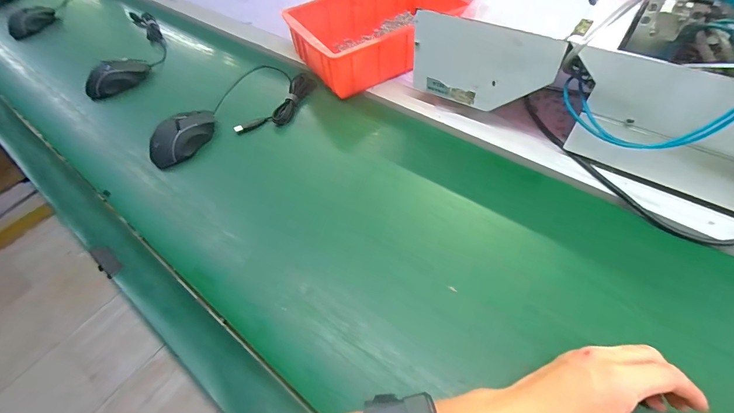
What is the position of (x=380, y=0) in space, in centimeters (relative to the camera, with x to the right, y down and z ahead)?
(2.9, -43.2, 71.2)

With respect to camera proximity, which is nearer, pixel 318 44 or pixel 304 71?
pixel 318 44

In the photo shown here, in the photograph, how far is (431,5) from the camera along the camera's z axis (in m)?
0.678

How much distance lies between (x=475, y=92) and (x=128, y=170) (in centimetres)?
54.7

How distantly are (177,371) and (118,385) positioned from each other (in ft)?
0.780

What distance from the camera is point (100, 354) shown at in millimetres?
1227

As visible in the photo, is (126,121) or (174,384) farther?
(174,384)

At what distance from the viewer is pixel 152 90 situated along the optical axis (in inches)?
28.99

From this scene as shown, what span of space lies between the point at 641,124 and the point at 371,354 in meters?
0.400

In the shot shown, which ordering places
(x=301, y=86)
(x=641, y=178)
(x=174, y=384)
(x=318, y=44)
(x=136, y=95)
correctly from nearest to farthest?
(x=641, y=178) < (x=318, y=44) < (x=301, y=86) < (x=136, y=95) < (x=174, y=384)

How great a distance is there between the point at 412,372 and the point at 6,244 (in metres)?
2.045

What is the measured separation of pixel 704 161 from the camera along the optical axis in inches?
15.26

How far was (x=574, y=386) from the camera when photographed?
10.09 inches

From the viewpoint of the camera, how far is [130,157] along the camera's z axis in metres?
0.538

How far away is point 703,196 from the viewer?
0.405 meters

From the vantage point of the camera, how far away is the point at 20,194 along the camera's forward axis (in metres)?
1.921

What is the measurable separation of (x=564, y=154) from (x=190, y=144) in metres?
0.575

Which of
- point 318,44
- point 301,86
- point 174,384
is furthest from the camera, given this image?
point 174,384

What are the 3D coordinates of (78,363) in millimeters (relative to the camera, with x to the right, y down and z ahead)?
(-1032, 560, 1212)

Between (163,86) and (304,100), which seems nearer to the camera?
(304,100)

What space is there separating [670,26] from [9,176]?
104.95 inches

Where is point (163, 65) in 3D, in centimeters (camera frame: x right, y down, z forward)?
(-43.3, -29.9, 72.2)

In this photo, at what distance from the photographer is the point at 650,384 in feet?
0.817
